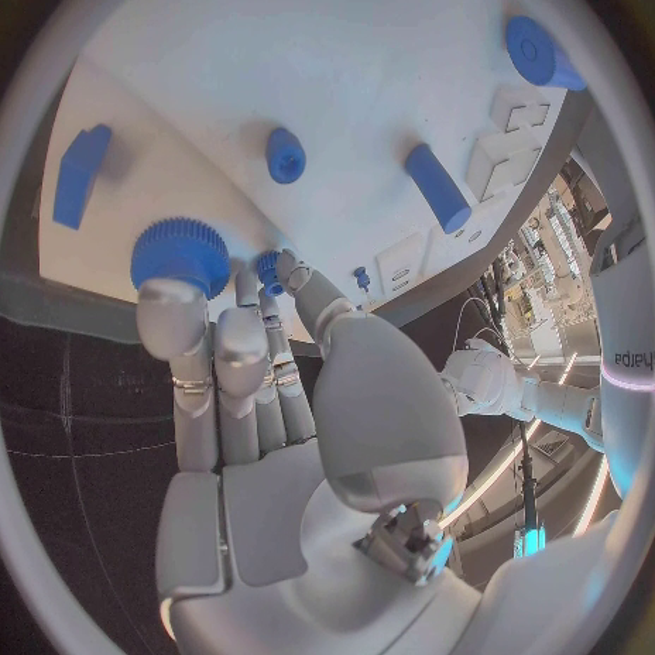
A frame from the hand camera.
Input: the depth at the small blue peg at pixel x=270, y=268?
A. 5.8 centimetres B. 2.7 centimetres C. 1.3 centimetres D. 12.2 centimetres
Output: D
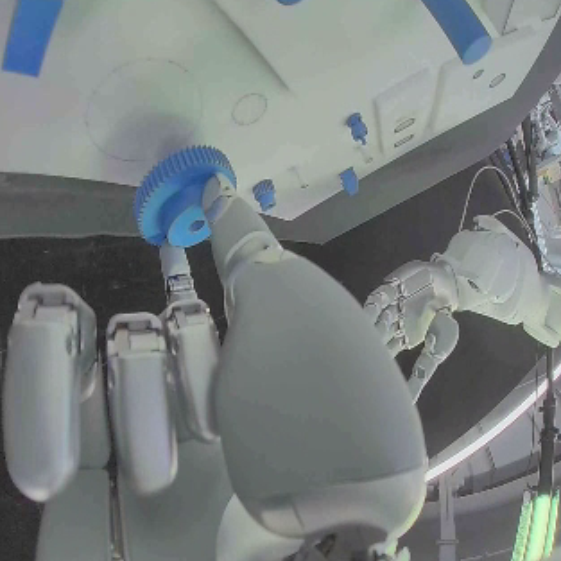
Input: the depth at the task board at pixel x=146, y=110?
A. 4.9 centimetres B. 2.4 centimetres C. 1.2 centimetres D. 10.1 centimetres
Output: D
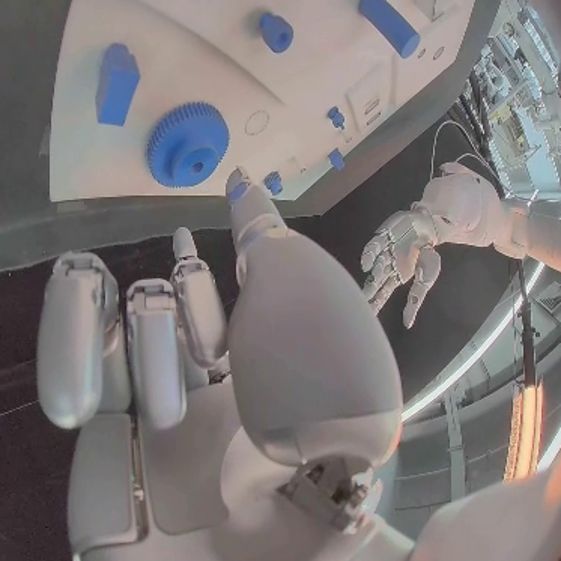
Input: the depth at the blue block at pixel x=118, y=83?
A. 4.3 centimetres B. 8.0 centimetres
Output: A
